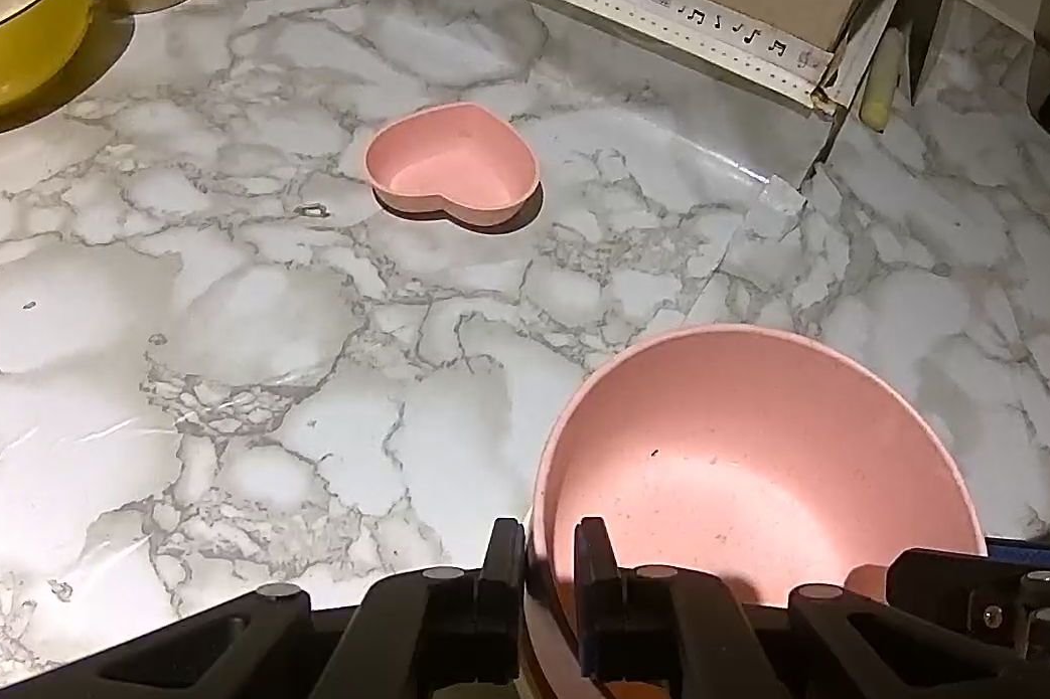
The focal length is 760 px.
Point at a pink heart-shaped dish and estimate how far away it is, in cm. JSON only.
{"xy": [453, 159], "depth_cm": 33.9}
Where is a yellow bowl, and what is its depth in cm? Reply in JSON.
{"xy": [0, 27], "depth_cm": 26.6}
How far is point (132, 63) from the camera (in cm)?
36.3
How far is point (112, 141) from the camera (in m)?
0.327
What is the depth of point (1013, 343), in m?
0.332
